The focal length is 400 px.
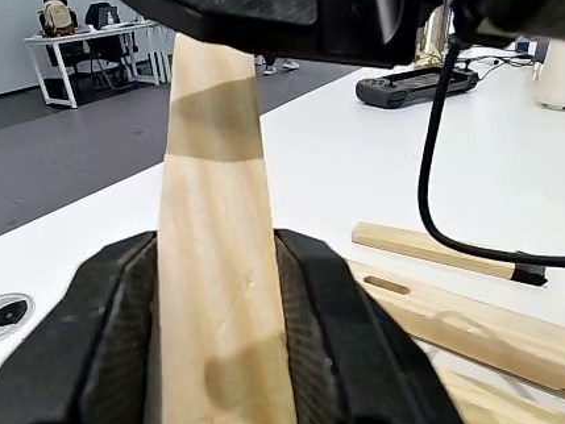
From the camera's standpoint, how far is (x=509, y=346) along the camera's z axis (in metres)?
0.238

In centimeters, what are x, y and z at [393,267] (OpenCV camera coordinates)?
(9.4, 4.8, 35.2)

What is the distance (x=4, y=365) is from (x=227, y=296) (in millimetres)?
42

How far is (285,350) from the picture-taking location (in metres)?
0.079

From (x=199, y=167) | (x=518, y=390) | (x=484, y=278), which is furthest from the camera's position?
(x=484, y=278)

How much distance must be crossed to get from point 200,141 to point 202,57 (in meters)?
0.032

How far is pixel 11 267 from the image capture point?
374 mm

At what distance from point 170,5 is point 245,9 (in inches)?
0.78

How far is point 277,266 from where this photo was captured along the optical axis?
0.298ft

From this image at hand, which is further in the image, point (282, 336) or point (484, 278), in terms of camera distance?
point (484, 278)

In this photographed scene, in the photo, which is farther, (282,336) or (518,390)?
(518,390)

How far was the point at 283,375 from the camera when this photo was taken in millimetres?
76

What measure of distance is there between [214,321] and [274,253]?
0.85 inches

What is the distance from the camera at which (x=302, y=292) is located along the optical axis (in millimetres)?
73

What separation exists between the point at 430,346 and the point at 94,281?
24.4cm

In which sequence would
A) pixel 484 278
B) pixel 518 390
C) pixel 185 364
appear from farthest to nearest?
pixel 484 278, pixel 518 390, pixel 185 364

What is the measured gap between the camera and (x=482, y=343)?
0.246 m

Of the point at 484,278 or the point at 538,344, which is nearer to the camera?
the point at 538,344

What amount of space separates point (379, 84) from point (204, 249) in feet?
2.729

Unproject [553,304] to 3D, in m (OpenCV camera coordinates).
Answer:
(0.189, 0.066, 0.301)

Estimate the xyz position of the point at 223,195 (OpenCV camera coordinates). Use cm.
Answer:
(-1.5, -0.4, 10.0)

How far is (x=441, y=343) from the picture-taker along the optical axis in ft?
0.851

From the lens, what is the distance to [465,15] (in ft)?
0.409
